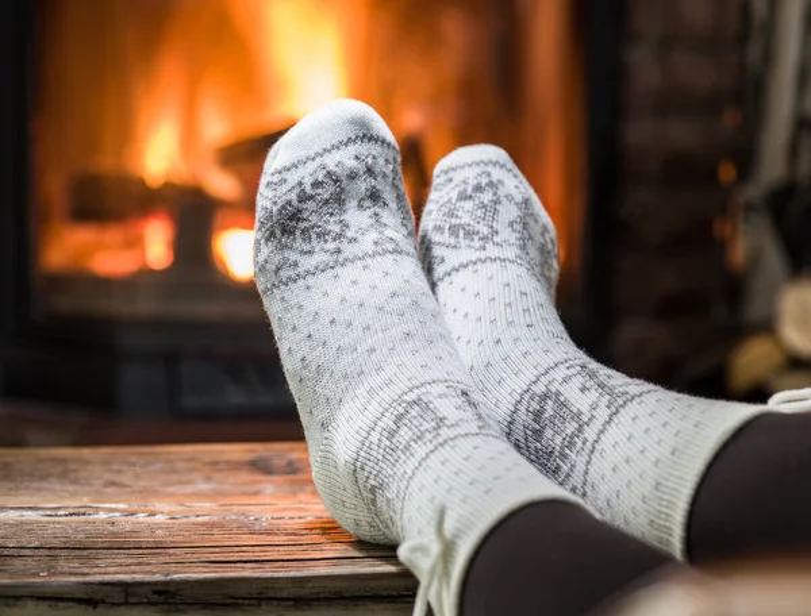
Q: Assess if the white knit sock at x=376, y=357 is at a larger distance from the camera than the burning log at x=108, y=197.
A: no
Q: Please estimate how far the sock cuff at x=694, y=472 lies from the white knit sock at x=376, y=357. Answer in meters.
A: 0.25
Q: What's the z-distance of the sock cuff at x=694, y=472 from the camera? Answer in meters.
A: 0.90
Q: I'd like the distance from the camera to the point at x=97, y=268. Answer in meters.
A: 1.89
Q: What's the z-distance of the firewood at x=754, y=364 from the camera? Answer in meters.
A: 1.90
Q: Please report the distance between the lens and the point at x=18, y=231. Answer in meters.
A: 1.88
